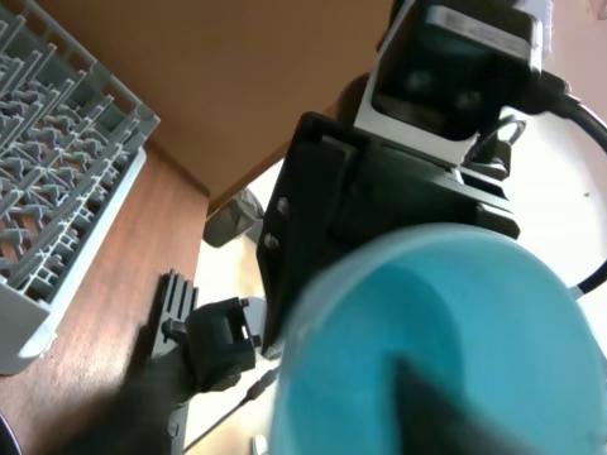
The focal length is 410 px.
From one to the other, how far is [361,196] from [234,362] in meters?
0.320

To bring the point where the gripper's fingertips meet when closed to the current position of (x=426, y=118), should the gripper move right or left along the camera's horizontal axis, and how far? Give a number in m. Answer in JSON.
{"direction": "right", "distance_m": 0.056}

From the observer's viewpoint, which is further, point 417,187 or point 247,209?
point 247,209

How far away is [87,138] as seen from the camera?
662mm

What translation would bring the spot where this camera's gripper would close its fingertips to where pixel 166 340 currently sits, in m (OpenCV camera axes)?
(-0.180, 0.119, 0.451)

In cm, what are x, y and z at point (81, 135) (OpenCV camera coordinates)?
(-37.0, -15.3, 66.4)

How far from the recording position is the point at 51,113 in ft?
2.074

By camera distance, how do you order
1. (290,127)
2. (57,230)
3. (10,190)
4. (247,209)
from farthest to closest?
(247,209), (290,127), (10,190), (57,230)

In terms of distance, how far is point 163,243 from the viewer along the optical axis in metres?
0.706

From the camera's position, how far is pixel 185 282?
0.673m

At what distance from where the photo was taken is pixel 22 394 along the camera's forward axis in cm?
38.3

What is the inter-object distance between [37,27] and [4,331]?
53.5 cm

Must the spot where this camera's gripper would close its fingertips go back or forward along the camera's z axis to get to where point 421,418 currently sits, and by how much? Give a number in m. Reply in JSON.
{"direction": "back", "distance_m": 0.030}

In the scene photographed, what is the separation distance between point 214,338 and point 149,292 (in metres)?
0.220

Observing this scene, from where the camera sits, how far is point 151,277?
2.066ft

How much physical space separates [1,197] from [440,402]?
563 millimetres

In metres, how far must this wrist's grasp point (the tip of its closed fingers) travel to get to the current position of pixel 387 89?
0.120

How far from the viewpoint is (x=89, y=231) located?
0.544 m

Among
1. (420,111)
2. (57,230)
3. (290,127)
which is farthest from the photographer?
(290,127)

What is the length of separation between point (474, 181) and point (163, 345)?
0.468 m

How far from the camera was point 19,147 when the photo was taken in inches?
21.10

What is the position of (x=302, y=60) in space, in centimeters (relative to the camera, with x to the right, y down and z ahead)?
(-0.2, -31.5, 77.2)

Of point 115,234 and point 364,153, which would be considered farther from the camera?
point 115,234

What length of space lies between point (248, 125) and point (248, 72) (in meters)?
0.113

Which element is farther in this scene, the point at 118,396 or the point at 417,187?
the point at 118,396

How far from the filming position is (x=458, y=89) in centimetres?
15.3

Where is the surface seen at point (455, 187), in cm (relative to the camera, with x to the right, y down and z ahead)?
(6.4, -1.7, 17.5)
